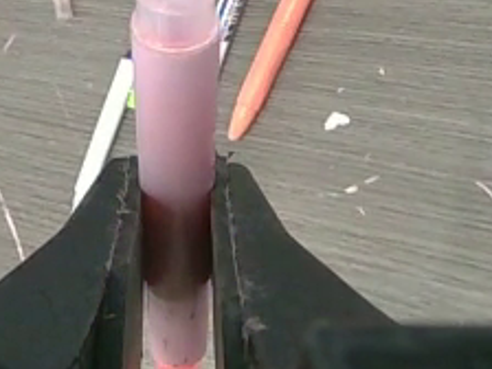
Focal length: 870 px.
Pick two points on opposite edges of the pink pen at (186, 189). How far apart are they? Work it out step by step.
True size ≈ 1.0 cm
Edges: (141, 189), (211, 189)
Size in pixels = 211 - 141 = 70 px
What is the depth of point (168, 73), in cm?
11.0
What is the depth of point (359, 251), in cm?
33.8
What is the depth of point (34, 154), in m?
0.428
